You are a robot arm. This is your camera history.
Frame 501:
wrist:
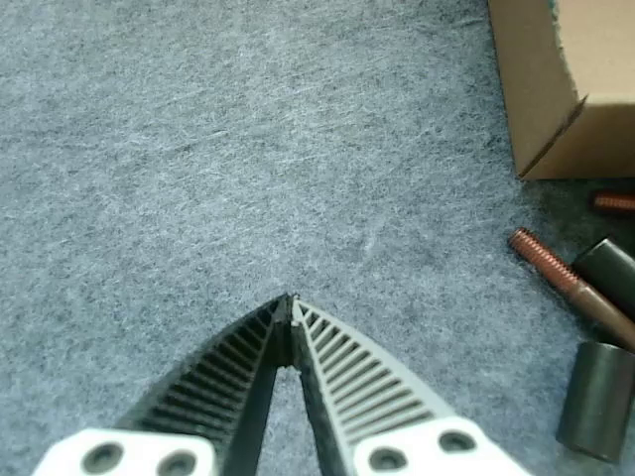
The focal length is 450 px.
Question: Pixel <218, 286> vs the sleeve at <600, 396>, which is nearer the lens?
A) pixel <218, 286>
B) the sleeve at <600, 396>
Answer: B)

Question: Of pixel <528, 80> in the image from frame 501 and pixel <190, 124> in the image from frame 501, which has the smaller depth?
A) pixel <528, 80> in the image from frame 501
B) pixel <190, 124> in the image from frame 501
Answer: A)

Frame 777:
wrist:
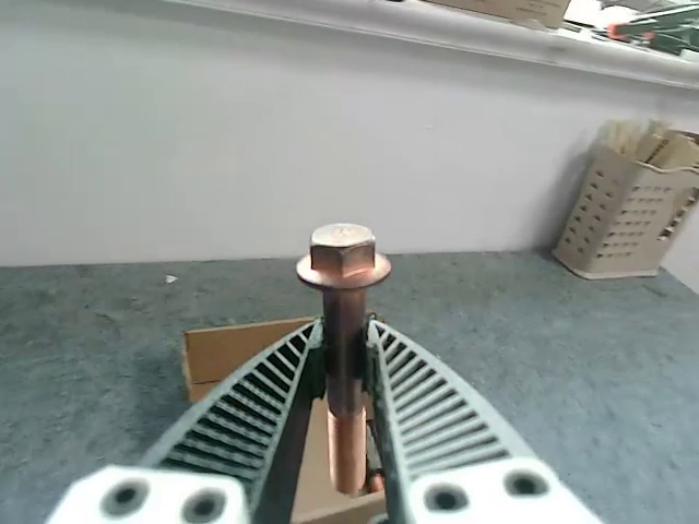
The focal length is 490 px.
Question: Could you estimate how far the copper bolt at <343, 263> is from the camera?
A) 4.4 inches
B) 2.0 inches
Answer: A)

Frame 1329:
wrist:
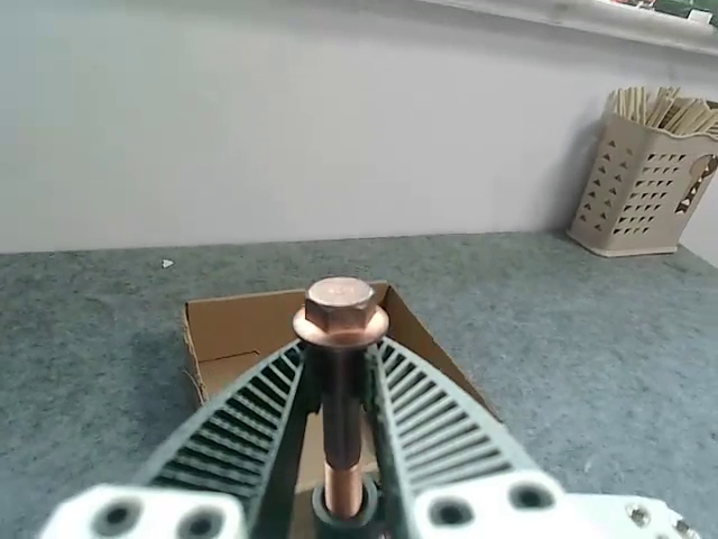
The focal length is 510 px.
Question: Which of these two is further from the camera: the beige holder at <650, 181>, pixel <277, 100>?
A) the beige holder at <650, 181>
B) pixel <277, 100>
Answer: A)

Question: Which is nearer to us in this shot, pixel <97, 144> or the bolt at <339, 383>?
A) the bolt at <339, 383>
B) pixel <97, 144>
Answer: A)

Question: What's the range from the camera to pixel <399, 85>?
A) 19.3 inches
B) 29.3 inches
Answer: A)

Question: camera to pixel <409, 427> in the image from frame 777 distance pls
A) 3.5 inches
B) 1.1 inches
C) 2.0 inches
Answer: A)

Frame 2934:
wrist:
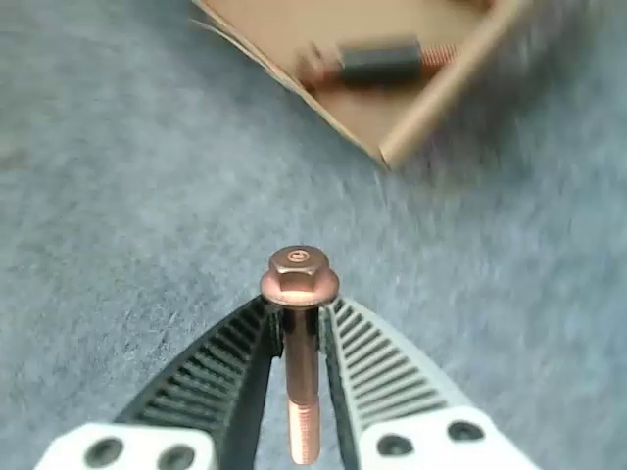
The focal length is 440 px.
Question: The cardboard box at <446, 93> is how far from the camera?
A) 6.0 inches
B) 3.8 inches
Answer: A)

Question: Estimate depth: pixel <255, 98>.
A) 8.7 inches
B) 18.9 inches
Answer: A)

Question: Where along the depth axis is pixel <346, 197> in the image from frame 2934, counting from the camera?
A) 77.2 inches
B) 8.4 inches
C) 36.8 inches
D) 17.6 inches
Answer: B)

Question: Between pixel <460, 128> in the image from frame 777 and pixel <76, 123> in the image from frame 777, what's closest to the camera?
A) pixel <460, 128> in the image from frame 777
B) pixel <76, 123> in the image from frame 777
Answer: B)

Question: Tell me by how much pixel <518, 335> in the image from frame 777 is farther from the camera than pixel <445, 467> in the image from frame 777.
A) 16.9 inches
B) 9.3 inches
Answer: A)

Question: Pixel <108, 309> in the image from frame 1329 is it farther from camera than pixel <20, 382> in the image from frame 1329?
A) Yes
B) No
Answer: A)

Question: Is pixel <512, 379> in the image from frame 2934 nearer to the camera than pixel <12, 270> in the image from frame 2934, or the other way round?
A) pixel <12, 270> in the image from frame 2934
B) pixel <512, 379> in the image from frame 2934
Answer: B)

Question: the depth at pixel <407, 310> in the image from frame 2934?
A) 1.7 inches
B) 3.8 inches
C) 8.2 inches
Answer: C)

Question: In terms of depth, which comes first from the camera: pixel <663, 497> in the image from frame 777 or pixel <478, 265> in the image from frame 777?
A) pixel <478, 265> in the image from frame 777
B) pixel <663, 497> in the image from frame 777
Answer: B)

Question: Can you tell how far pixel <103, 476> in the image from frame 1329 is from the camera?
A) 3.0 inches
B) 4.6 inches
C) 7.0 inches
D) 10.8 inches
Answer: D)

